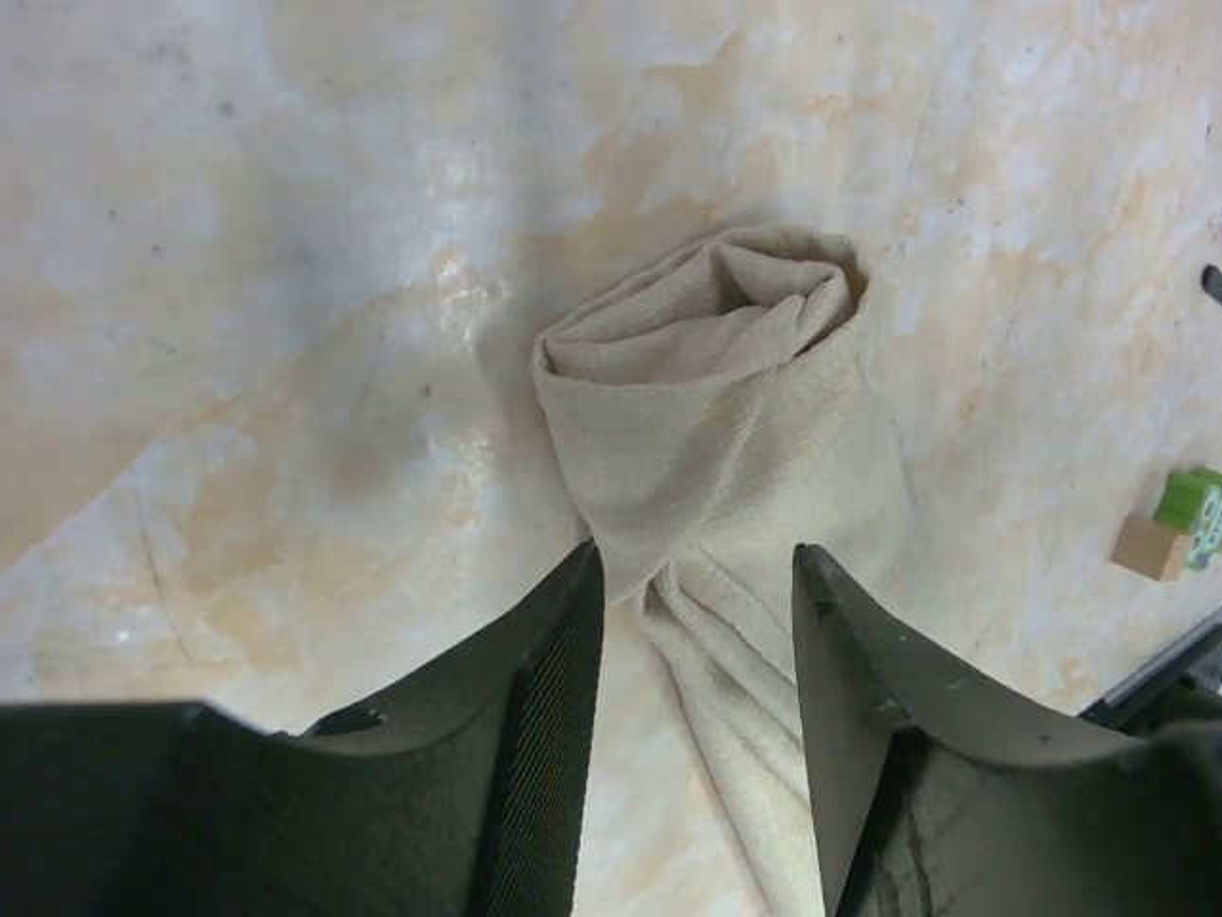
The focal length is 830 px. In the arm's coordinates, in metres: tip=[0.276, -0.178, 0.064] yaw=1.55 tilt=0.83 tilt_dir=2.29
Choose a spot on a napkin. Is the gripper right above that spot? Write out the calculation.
Napkin: at (716, 421)
Going straight down, the gripper lands at: (596, 506)
Offset right in the picture ~ 0.020 m
Offset up in the picture ~ 0.019 m
Picture right, in the arm's axes = (cos(yaw), sin(yaw)) = (cos(1.55), sin(1.55)) = (0.021, 1.000)
Picture up, in the arm's axes = (-sin(yaw), cos(yaw)) = (-1.000, 0.021)
Move = offset right * picture right + offset up * picture up = 0.020 * (0.021, 1.000) + 0.019 * (-1.000, 0.021) = (-0.019, 0.020) m
Goal = tip + move = (0.276, -0.178) + (-0.019, 0.020) = (0.257, -0.158) m
Distance to move = sqrt((-0.019)**2 + 0.020**2) = 0.028 m
Lined up (within 0.02 m)? 0.028 >= 0.02, so no
